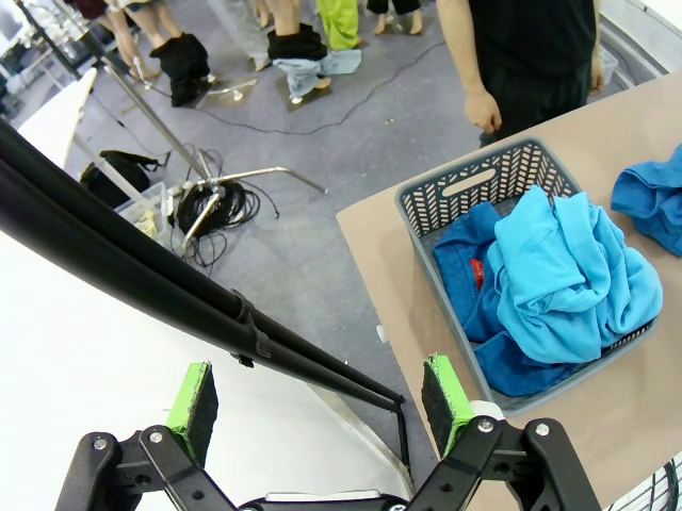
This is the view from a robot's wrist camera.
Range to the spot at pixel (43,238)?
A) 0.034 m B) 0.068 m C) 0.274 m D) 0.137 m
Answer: D) 0.137 m
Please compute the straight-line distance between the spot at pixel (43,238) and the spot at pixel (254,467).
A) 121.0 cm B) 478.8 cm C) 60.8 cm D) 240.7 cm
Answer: C) 60.8 cm
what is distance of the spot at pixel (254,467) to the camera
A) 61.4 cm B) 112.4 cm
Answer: A) 61.4 cm
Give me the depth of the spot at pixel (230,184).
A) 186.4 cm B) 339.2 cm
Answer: A) 186.4 cm
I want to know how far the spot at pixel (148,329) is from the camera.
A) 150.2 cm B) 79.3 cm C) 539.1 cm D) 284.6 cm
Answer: B) 79.3 cm
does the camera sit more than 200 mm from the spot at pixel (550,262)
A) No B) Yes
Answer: B) Yes
